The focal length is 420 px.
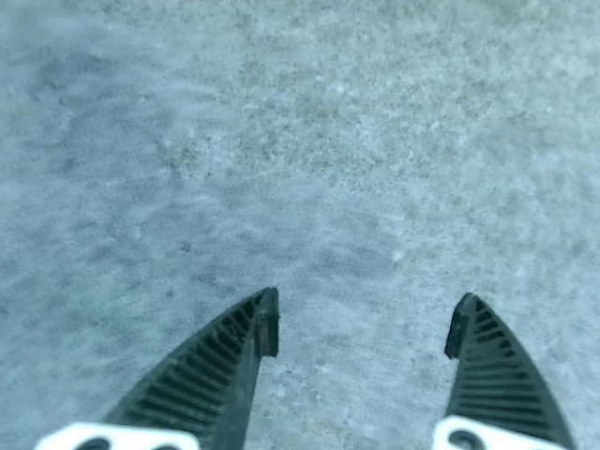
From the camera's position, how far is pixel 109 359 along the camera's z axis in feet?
0.478

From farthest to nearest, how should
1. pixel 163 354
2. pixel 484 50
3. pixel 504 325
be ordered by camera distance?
pixel 484 50, pixel 163 354, pixel 504 325

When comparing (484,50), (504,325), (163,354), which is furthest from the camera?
(484,50)

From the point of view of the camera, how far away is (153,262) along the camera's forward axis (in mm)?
151

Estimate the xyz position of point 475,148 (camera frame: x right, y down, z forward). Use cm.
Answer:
(6.3, -3.0, 16.3)

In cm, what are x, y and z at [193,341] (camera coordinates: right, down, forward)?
(-2.8, 2.7, 10.0)

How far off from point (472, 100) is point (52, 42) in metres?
0.164

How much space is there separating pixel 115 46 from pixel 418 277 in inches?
5.70

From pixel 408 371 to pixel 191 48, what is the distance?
145 millimetres

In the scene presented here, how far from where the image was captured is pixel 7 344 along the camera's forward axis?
14.5 centimetres

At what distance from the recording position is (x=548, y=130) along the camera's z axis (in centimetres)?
16.5

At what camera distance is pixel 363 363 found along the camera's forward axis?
5.88 inches

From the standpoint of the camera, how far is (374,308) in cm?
15.2

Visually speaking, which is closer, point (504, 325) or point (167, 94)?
point (504, 325)

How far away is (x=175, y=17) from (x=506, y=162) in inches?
5.52

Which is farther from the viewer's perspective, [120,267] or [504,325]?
[120,267]

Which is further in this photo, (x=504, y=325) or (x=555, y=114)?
(x=555, y=114)

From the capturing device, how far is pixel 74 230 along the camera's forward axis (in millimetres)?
152

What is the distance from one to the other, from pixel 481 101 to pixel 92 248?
0.156 meters

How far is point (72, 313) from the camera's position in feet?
0.484

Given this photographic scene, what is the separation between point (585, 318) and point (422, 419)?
7.0 centimetres

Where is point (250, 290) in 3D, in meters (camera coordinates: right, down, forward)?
(-0.022, 0.023, 0.151)

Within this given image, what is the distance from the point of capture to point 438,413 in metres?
0.148
